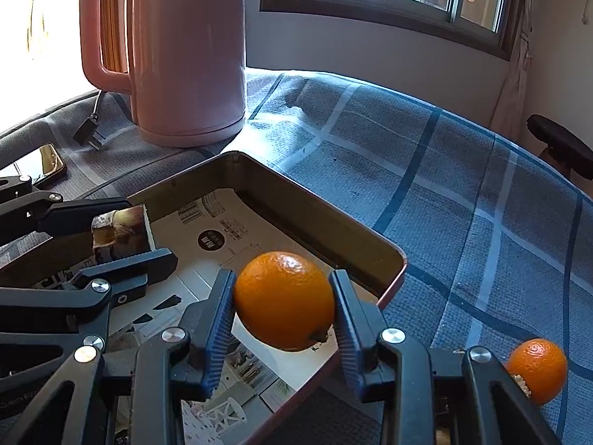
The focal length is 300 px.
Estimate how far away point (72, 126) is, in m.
0.304
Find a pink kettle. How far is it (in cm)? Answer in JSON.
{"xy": [182, 80], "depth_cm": 27.7}
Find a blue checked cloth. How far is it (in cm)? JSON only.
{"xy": [514, 257], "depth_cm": 20.7}
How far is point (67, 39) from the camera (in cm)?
72.4
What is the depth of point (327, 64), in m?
1.132
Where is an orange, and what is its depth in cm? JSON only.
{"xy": [283, 299], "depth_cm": 9.5}
